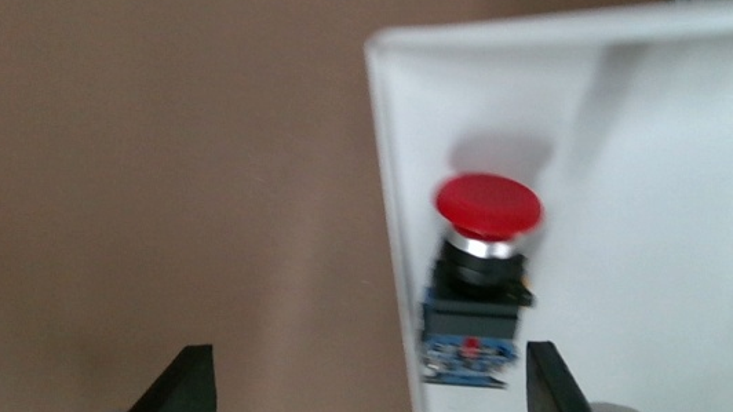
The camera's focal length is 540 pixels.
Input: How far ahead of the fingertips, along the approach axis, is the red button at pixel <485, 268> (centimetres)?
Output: The red button at pixel <485, 268>: 11.8 cm.
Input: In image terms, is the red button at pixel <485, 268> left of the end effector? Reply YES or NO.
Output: NO.
